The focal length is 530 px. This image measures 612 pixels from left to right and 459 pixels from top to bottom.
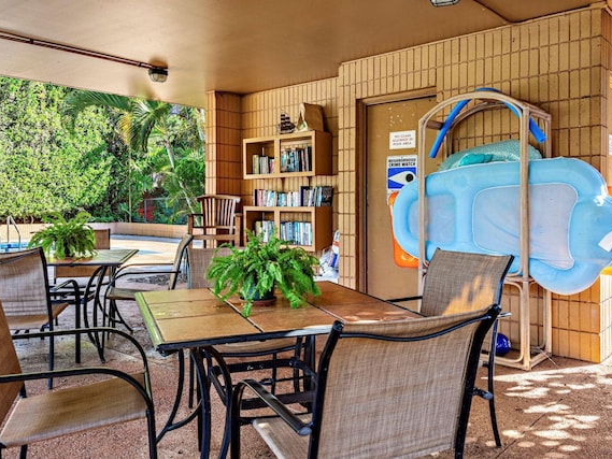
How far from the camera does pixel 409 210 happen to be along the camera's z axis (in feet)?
13.7

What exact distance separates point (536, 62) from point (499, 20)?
43 cm

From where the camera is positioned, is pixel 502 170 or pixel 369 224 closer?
pixel 502 170

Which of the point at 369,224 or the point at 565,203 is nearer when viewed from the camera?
the point at 565,203

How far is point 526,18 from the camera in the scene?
13.2ft

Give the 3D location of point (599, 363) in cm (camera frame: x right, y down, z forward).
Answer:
(211, 96, 380)

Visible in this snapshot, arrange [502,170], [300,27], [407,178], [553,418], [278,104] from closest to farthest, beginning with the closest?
[553,418] → [502,170] → [300,27] → [407,178] → [278,104]

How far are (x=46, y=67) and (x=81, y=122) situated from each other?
40.3ft

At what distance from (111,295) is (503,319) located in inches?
122

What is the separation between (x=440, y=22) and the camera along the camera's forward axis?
4147 mm

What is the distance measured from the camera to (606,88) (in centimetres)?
382

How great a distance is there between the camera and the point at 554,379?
11.3 feet

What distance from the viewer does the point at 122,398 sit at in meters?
1.90

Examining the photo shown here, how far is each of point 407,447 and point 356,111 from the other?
429 centimetres

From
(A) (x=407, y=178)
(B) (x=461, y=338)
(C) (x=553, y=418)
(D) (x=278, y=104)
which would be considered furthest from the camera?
(D) (x=278, y=104)

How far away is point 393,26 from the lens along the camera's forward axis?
14.1 ft

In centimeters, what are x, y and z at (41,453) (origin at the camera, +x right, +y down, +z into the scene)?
(-120, 101, 236)

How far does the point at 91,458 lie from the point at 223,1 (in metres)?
3.01

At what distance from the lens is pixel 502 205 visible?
360 cm

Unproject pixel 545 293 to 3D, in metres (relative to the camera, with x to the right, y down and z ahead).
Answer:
(1.77, 0.48, 3.90)

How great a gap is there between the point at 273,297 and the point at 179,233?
564 inches

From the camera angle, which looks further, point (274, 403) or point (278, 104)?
point (278, 104)

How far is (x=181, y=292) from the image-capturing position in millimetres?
2465
